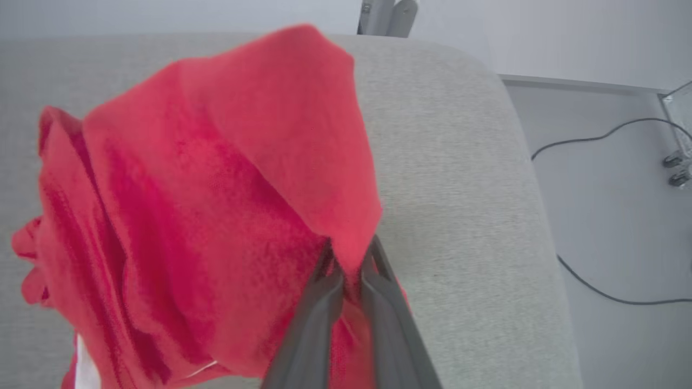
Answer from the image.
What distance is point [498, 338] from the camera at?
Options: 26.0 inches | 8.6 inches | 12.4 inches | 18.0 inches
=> 8.6 inches
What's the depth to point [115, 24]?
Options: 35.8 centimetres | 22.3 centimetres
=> 35.8 centimetres
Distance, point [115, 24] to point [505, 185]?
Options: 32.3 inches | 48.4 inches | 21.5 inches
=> 21.5 inches
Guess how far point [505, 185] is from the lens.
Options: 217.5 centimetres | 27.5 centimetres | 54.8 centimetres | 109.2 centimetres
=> 27.5 centimetres
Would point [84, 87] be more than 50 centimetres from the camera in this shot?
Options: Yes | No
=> No
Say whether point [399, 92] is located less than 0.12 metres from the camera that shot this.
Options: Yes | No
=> No
